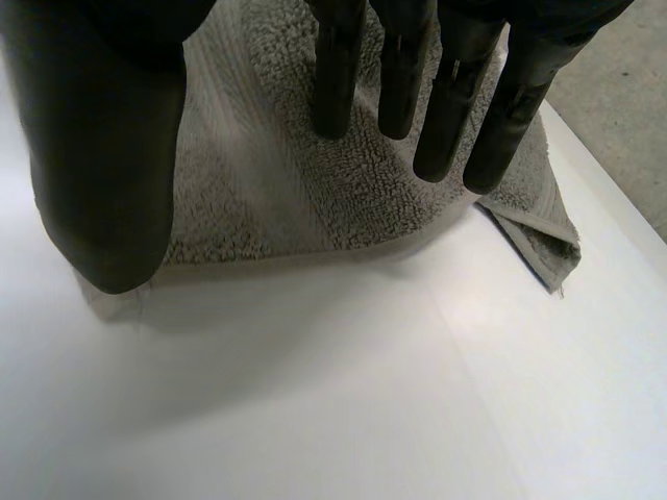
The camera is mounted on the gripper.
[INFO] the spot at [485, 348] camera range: 8 inches
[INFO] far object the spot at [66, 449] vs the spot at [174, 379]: The spot at [174, 379]
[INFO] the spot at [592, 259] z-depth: 14 inches
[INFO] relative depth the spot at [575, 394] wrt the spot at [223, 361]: 3 inches
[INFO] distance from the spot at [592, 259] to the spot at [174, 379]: 14 inches
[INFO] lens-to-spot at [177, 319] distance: 5 inches
